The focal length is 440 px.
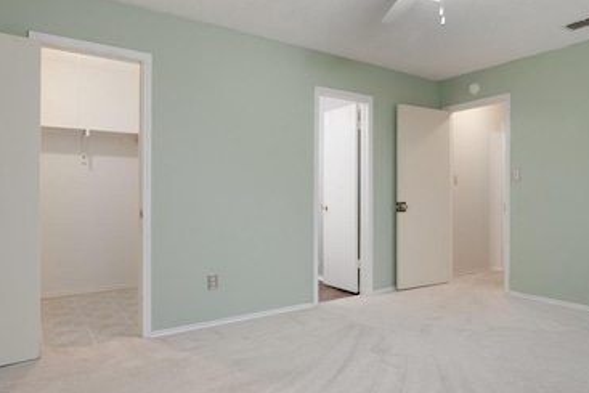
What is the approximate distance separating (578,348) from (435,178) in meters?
2.50

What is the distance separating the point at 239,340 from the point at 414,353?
4.05 ft

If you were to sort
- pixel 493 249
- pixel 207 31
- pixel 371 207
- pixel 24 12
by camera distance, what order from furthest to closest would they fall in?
pixel 493 249
pixel 371 207
pixel 207 31
pixel 24 12

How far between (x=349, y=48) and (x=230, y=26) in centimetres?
110

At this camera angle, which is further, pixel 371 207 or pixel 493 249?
pixel 493 249

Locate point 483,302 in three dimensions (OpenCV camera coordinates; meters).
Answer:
(1.83, 1.02, 3.99)

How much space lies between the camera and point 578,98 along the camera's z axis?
144 inches

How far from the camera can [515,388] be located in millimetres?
2185

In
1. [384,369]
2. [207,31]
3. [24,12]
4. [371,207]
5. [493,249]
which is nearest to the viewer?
[384,369]

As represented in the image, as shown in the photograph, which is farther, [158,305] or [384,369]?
[158,305]

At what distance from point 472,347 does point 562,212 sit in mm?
1857

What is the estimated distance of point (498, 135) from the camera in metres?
5.82

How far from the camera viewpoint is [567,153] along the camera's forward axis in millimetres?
3759

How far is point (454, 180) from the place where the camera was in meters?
5.40

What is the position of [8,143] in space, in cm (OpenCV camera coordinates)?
(-167, -32, 288)

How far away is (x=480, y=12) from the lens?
3032mm

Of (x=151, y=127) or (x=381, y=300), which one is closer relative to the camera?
(x=151, y=127)

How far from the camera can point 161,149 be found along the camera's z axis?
3.43m

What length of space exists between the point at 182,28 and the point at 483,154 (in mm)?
4174

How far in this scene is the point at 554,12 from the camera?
3.01 m

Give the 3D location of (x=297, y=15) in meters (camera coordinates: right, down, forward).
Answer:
(0.05, -1.38, 3.31)

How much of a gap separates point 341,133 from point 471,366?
9.83ft

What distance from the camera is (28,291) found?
2950mm
